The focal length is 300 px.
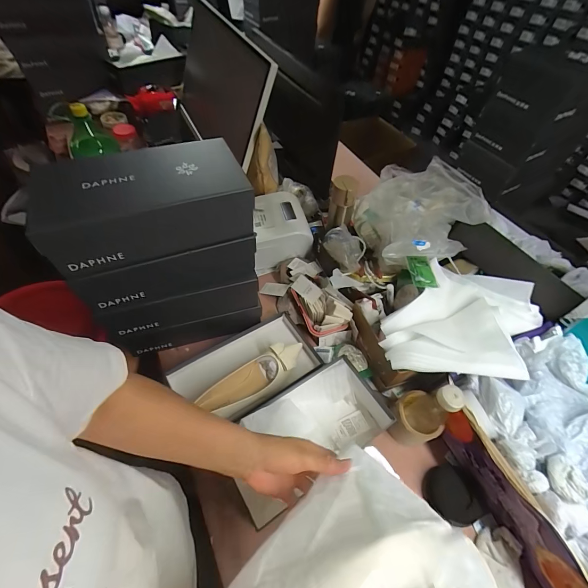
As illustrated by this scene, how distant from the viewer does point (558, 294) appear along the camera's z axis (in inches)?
25.91

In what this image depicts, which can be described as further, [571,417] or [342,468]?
[571,417]

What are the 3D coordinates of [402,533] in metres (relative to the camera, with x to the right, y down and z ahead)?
(0.108, 0.238, 0.301)

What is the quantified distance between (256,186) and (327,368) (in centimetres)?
55.9

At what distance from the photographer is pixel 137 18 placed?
119.0cm

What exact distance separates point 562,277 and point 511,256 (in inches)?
4.13

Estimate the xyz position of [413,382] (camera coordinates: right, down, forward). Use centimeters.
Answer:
(25.8, 19.1, 65.8)

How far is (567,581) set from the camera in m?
0.44

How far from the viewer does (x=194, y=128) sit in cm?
107.2

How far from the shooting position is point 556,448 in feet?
1.62

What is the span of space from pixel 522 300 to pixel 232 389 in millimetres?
645

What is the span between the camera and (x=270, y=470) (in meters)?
0.36

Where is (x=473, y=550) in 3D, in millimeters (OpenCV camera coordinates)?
(188, 269, 319)

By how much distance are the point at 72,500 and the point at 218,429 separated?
0.17 meters

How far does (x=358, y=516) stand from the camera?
31.7 centimetres

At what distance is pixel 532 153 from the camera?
731 millimetres

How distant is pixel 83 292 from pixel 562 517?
0.81 meters

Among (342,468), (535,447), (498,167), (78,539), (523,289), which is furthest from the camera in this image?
(498,167)

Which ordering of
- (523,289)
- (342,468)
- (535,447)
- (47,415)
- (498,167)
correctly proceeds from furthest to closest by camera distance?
(498,167), (523,289), (535,447), (342,468), (47,415)

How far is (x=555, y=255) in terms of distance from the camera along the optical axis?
0.73 metres

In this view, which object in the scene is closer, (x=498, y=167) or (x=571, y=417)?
(x=571, y=417)

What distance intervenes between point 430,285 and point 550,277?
296 millimetres

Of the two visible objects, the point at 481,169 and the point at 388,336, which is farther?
the point at 481,169
